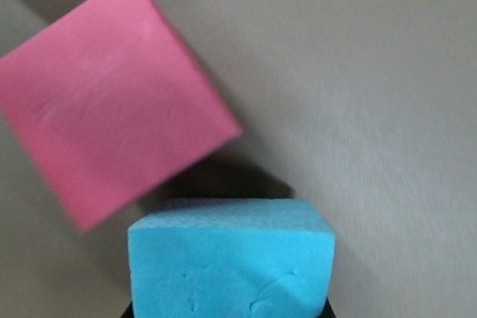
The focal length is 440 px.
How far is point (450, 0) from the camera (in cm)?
19.5
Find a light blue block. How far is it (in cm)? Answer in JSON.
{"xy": [230, 275], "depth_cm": 12.1}
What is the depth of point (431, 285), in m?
0.197
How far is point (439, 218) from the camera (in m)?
0.197
